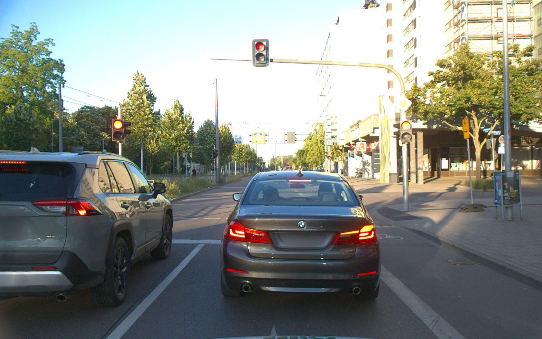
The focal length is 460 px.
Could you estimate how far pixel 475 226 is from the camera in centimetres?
1106

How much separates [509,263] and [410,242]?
2.85 meters

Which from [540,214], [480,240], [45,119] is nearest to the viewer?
[480,240]

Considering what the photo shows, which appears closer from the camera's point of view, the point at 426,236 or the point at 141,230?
the point at 141,230

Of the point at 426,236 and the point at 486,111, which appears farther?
the point at 486,111

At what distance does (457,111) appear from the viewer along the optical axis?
3273 centimetres

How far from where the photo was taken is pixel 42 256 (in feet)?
13.8

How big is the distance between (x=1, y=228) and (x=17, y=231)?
0.14 metres

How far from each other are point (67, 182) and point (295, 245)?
2311mm

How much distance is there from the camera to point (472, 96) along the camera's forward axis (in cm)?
3031

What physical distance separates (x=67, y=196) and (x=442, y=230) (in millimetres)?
8610

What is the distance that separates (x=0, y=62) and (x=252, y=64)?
190 ft

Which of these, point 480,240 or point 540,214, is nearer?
point 480,240

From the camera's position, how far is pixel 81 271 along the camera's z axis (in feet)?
13.8

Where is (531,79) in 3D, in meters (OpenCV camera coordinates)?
(17.27, -5.59, 30.71)

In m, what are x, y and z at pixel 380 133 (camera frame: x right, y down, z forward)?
(10.45, -3.15, 45.40)

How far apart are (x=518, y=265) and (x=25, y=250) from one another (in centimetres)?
652

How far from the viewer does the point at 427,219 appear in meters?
13.4

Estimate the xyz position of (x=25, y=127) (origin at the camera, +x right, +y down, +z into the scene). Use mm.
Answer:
(-19268, -2877, 35152)

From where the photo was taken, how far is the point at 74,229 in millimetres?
4272

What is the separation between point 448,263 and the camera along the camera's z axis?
762cm

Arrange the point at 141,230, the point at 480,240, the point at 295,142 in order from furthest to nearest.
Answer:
1. the point at 295,142
2. the point at 480,240
3. the point at 141,230

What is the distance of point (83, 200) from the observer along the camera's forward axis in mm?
4332
